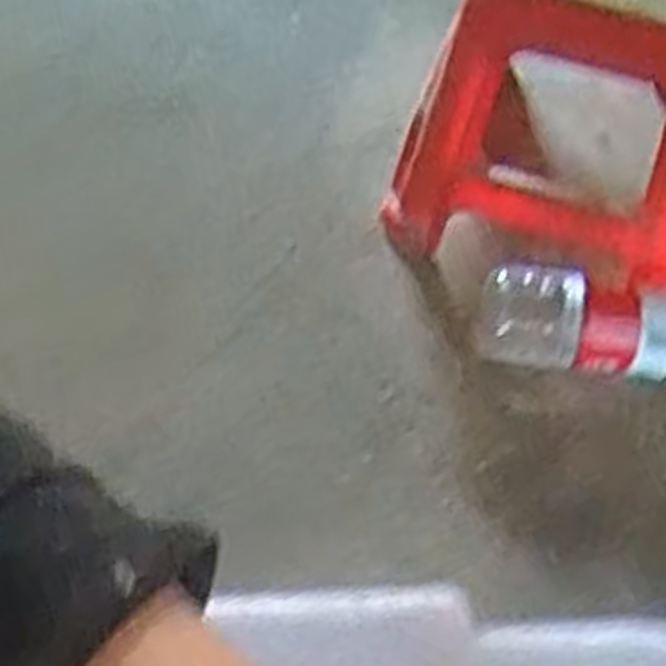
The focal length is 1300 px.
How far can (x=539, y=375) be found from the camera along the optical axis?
1.265 meters

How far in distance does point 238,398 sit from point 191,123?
38.1cm

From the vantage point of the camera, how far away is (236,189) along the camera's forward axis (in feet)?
4.716

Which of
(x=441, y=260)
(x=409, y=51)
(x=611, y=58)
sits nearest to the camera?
(x=611, y=58)

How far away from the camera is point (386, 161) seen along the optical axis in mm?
1424

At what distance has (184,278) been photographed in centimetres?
137.2

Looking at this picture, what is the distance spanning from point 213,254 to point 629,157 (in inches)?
19.38

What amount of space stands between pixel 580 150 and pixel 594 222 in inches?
6.63

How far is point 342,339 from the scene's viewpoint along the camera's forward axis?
4.305ft

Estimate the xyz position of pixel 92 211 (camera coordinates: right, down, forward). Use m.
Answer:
(-0.262, -0.132, 1.405)

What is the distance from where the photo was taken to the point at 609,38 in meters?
1.207

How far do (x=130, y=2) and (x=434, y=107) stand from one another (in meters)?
0.515

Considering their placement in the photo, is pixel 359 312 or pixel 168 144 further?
pixel 168 144

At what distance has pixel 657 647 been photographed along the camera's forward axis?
1.063 ft

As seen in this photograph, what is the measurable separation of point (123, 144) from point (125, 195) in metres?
0.076

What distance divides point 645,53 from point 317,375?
435mm

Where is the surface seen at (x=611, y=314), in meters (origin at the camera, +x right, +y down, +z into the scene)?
(0.266, -0.019, 1.262)

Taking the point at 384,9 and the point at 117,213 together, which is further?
the point at 384,9

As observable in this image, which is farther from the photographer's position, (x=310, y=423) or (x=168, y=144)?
(x=168, y=144)

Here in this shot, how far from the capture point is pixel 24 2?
161.2cm

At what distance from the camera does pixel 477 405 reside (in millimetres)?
1266

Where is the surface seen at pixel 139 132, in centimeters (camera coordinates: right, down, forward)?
(-22.3, -23.1, 148.3)

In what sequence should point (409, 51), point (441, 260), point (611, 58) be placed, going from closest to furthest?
point (611, 58) < point (441, 260) < point (409, 51)
